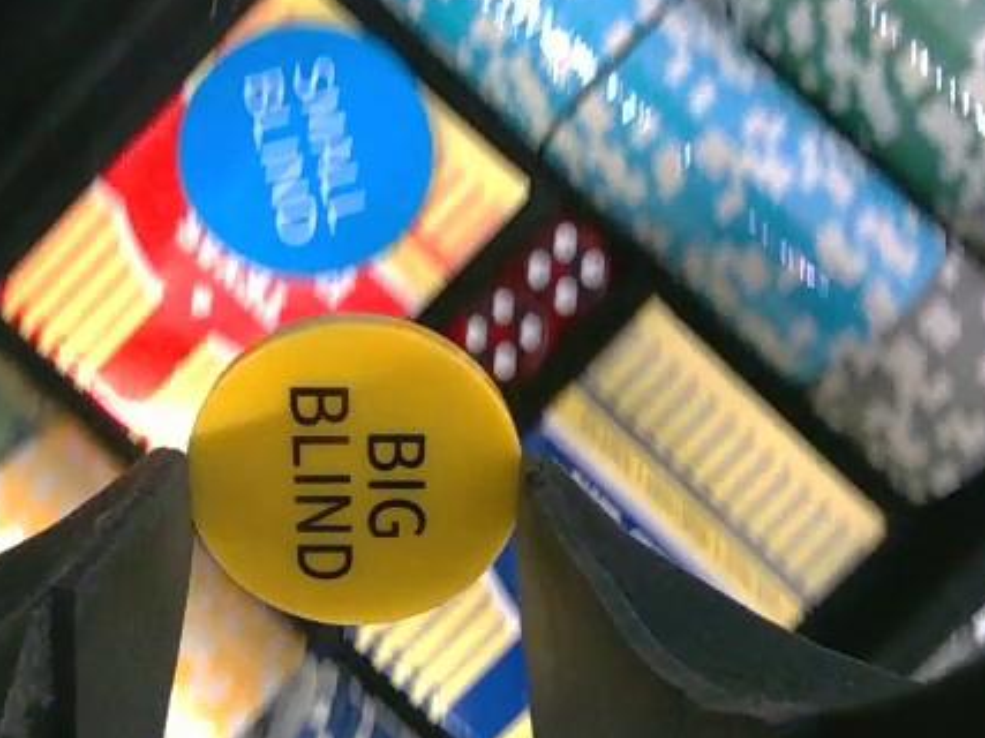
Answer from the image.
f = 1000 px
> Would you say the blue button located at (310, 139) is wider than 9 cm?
no
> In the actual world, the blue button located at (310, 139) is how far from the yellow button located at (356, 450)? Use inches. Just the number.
3
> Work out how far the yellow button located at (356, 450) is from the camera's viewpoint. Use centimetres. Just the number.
15
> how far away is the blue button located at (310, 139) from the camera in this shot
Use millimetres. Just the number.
197
